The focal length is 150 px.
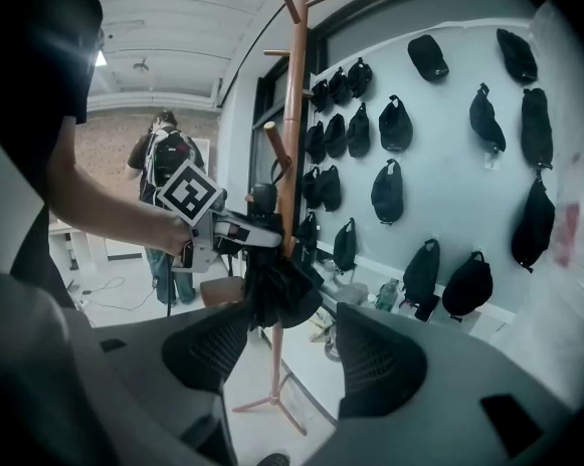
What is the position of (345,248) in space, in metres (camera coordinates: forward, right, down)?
(0.774, 0.280, 0.083)

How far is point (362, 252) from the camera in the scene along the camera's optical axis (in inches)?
29.70

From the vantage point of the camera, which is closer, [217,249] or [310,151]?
[217,249]

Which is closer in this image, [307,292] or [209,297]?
[307,292]

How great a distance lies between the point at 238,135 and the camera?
60.08 inches

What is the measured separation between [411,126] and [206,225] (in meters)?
0.79

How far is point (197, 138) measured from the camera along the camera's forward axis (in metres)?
2.04

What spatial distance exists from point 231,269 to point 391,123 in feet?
6.07

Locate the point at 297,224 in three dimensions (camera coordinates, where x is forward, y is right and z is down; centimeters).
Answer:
(108.2, 3.6, -6.1)

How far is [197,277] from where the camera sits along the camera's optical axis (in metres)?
1.73

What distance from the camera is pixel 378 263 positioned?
0.68 meters

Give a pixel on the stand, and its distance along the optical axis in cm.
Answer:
[292,122], 24.2 cm

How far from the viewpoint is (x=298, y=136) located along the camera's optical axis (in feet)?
0.85

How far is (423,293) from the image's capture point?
0.46 metres

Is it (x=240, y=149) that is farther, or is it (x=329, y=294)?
(x=240, y=149)

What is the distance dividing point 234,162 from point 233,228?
170.6cm

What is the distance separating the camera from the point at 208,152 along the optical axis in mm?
2066

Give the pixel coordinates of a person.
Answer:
[165,173]

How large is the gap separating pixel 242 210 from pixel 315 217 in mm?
1107
